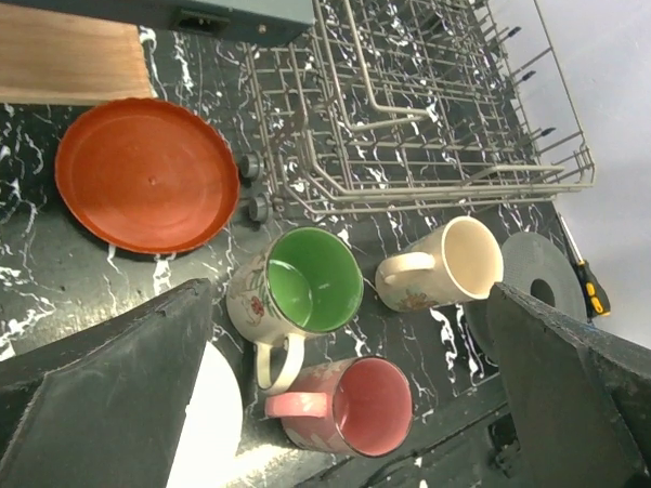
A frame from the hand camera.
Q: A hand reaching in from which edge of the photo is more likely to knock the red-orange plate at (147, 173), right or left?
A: Left.
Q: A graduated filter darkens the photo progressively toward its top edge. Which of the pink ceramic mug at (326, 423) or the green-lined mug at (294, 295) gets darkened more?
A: The green-lined mug.
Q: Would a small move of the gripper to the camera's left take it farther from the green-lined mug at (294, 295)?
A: No.
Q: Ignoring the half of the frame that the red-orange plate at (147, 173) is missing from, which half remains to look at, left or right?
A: Left.
